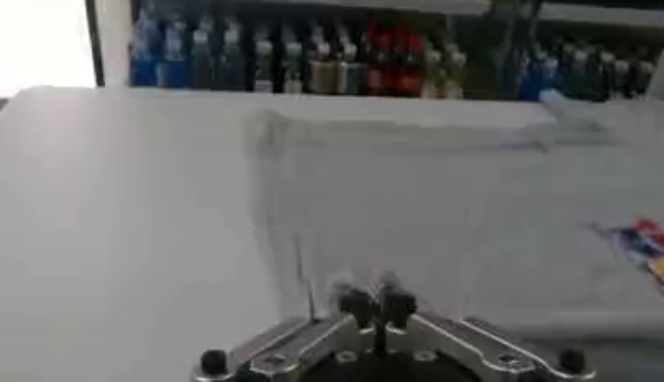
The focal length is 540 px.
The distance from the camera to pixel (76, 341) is 29.6 cm.
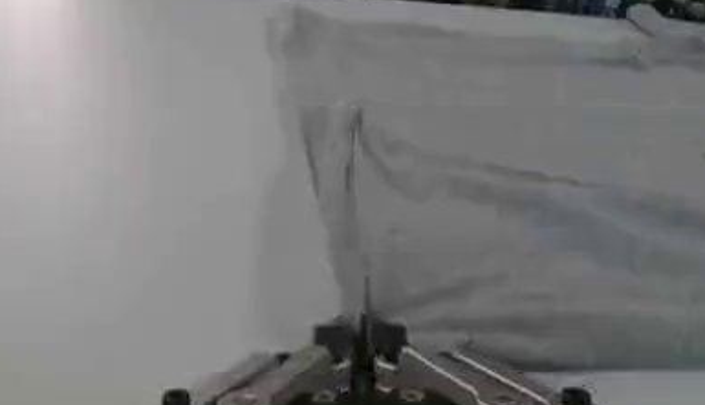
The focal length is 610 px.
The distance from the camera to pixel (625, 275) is 27.8 cm.
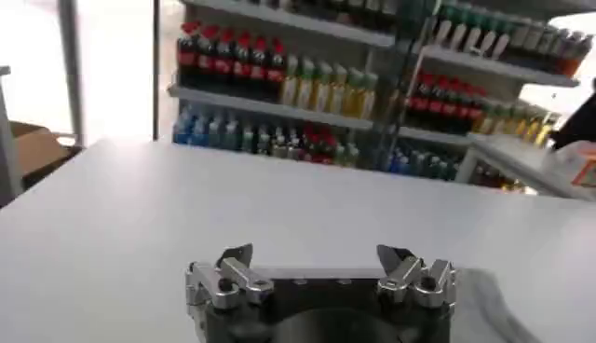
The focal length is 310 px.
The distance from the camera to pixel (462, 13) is 130.2 cm.
